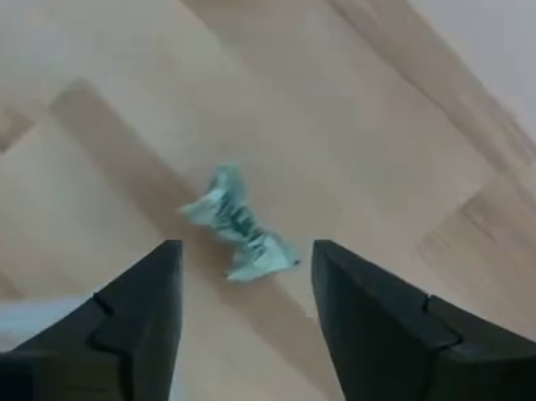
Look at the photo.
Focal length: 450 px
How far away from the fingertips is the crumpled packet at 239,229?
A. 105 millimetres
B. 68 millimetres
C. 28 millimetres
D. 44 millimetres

D

